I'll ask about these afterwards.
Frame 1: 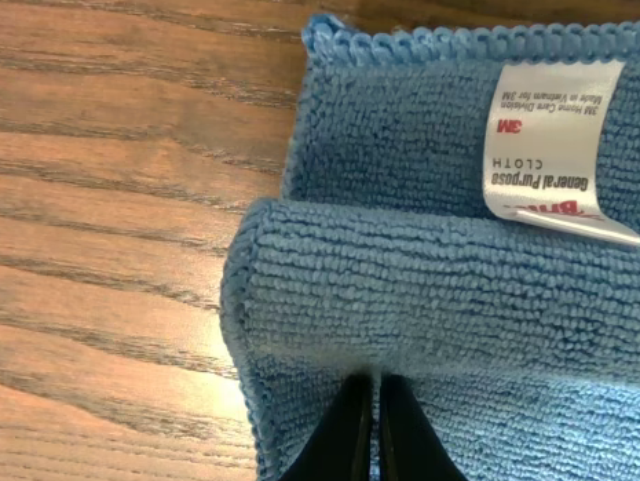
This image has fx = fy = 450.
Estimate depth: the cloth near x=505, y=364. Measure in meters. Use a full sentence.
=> The picture puts the cloth near x=505, y=364 at a depth of 0.077 m.
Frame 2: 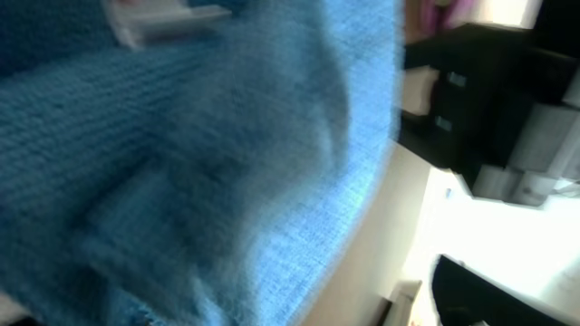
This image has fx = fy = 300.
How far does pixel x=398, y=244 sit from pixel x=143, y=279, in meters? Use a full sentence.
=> From pixel x=143, y=279 to pixel x=398, y=244 it is 0.576 m.
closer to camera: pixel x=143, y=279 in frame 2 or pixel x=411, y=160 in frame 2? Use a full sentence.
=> Between pixel x=143, y=279 in frame 2 and pixel x=411, y=160 in frame 2, the one more in the foreground is pixel x=143, y=279 in frame 2.
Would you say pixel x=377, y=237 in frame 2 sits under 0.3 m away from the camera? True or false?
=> False.
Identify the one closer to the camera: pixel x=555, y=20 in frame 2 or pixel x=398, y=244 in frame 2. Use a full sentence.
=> Of pixel x=555, y=20 in frame 2 and pixel x=398, y=244 in frame 2, the shallower in depth is pixel x=555, y=20 in frame 2.
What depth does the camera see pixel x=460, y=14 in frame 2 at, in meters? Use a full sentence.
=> The camera sees pixel x=460, y=14 in frame 2 at a depth of 0.361 m.
